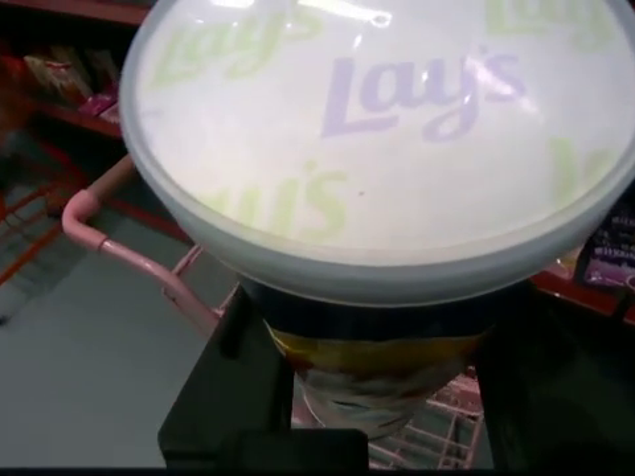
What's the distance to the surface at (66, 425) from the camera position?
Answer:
1.356 m
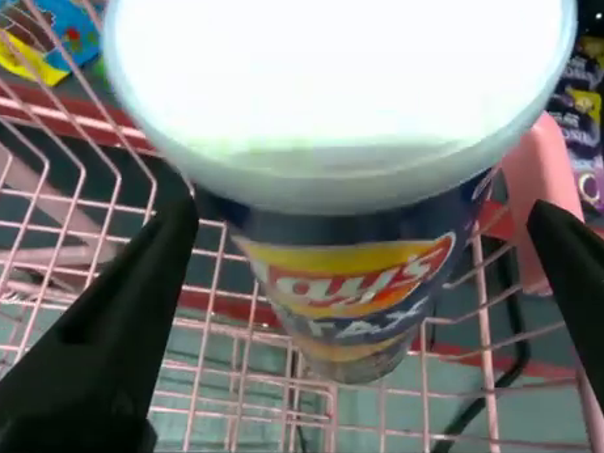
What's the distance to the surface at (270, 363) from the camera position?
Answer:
0.847 m
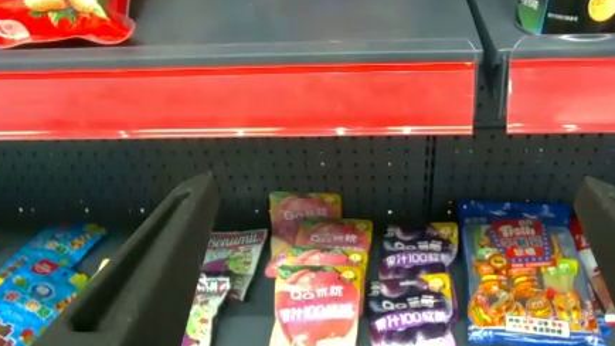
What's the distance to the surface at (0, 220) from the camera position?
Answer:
0.845 m
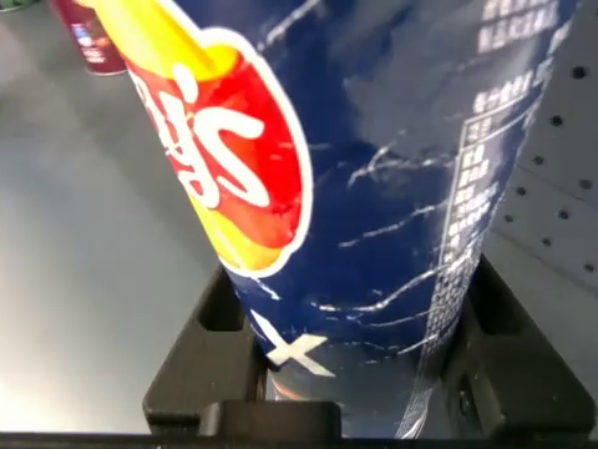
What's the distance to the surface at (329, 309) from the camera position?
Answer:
0.069 m
